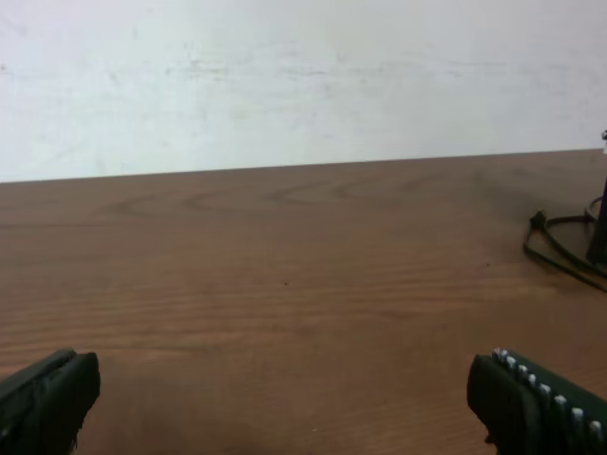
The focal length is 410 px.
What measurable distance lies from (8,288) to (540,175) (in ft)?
2.444

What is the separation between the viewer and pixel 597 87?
28.04 inches

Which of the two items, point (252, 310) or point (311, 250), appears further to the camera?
point (311, 250)

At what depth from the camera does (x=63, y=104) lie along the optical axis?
497mm

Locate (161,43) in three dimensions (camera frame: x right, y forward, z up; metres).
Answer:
(-0.175, 0.496, 0.226)

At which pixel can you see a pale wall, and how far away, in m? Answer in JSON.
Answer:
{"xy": [258, 76], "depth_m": 0.550}

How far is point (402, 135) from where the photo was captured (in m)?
0.657

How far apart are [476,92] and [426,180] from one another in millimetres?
167

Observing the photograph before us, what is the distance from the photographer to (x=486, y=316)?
375 mm

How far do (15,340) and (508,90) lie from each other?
0.730m

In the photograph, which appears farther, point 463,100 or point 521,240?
point 463,100

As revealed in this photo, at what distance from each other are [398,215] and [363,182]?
10.1cm

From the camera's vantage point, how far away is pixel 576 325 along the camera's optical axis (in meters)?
0.373

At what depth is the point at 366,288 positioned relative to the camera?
39.4 cm

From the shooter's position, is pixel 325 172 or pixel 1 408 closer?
pixel 1 408

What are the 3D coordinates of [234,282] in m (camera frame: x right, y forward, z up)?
(-0.065, 0.387, -0.052)

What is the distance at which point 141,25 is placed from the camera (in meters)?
0.480

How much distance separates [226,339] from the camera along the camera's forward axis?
0.325m
